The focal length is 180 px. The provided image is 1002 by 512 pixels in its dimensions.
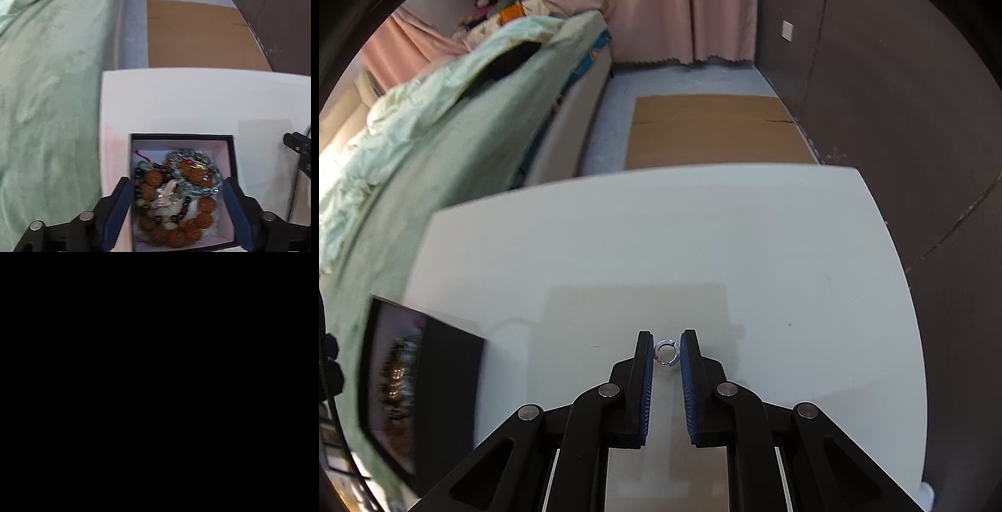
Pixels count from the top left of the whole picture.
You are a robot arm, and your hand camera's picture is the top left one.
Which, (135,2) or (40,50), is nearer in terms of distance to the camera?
(40,50)

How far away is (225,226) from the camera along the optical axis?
16.0 cm

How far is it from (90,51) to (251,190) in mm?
335

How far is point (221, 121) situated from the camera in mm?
241

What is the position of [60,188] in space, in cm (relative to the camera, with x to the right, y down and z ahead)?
(-12.2, 7.7, 20.0)

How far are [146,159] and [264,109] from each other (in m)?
0.20

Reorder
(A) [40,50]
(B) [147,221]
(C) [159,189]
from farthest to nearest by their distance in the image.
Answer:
(A) [40,50], (C) [159,189], (B) [147,221]

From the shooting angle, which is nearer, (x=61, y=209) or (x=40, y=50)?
(x=61, y=209)

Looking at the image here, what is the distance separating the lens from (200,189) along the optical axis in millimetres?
168

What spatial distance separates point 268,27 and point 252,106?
0.92m

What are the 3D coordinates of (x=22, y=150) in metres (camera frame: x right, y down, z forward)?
(-0.195, 0.032, 0.213)

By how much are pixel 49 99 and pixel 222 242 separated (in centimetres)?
29.3

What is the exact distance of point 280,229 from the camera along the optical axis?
0.06 metres

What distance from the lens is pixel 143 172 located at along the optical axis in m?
0.19

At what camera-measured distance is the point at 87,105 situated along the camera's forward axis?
248 mm

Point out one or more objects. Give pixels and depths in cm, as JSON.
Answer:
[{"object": "black-rimmed open box", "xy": [230, 160], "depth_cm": 17.0}, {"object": "pale green cover", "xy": [26, 104], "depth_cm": 24.1}, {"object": "flat cardboard sheet", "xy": [199, 33], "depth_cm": 92.1}, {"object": "white table", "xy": [205, 101], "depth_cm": 25.1}]

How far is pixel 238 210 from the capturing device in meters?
0.08

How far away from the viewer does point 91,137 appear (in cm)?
23.2
